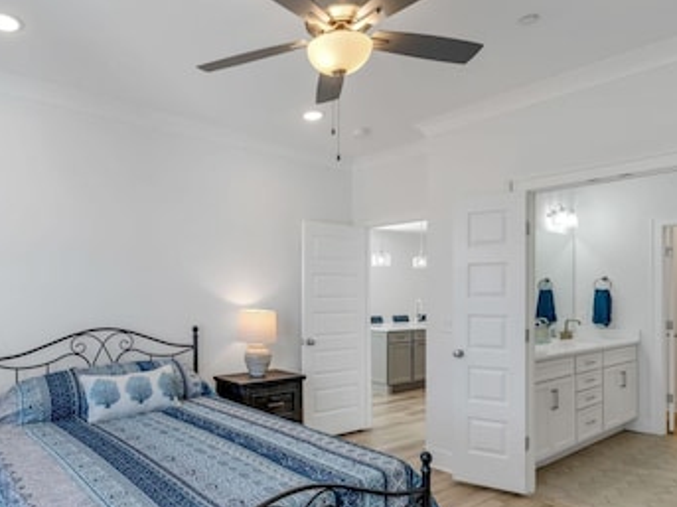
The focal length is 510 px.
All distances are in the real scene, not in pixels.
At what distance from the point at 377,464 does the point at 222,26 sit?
7.39 feet

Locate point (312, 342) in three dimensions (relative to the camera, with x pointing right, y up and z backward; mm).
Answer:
(-272, -835, -4675)

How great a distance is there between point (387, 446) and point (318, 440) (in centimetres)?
233

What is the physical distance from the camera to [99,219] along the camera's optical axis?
11.1ft

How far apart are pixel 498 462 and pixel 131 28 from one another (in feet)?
11.8

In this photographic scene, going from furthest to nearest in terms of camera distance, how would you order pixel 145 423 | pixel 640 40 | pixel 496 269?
pixel 496 269 > pixel 640 40 > pixel 145 423

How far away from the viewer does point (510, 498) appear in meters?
3.62

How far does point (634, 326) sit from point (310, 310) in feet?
10.8

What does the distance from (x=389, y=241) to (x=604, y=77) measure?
4.79 m

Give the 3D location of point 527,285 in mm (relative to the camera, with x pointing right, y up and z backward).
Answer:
(1244, -238, -3768)

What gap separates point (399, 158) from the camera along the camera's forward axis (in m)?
4.98

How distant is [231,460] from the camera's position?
219 centimetres

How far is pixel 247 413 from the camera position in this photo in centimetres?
301

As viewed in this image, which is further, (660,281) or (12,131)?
(660,281)

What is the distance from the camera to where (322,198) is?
5.07 metres

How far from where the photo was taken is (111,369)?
3042mm

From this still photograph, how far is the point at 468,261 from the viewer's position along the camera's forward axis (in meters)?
3.94

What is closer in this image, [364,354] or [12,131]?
[12,131]

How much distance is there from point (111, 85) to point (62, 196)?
806 millimetres

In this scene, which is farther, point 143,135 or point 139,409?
point 143,135

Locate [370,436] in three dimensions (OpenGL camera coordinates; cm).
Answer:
(27, -180, -494)

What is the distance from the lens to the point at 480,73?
3488 millimetres

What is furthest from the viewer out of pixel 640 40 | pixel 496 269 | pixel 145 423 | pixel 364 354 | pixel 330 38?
pixel 364 354
